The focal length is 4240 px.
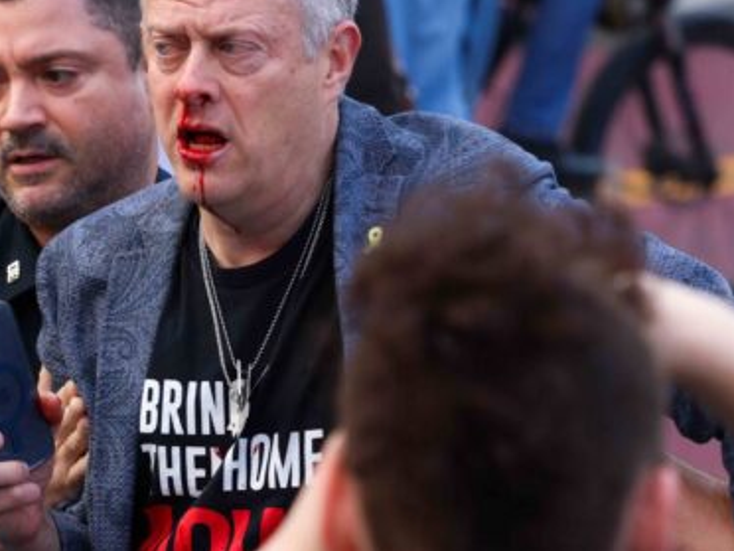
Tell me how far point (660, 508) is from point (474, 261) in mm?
246

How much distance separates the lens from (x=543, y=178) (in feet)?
16.8

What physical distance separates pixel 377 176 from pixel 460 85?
20.7 feet

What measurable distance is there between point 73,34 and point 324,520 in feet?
11.0

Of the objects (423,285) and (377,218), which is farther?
(377,218)

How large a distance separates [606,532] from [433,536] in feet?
0.40

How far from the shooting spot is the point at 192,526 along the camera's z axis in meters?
5.10

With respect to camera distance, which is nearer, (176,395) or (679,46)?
(176,395)

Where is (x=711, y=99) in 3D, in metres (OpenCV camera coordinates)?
(1.26, -0.64, 15.56)

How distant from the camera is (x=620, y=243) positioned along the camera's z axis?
2.91 m

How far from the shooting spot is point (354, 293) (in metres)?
2.95

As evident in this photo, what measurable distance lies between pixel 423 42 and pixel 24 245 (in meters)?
5.04

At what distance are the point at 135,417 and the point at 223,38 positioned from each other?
0.53 m

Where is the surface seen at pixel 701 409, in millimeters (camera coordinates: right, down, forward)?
(404, 162, 5119)

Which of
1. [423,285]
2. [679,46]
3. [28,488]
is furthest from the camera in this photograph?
[679,46]

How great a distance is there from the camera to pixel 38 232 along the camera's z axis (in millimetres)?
6156

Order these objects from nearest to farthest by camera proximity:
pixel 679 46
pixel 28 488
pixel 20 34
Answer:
pixel 28 488 < pixel 20 34 < pixel 679 46

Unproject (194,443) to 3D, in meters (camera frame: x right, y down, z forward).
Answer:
(-0.21, 0.20, 5.13)

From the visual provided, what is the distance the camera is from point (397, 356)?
9.24 feet

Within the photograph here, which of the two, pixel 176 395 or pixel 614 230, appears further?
pixel 176 395

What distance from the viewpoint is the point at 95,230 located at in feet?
17.7

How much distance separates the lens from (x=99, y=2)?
6.34m

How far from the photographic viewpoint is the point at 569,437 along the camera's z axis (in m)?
2.78
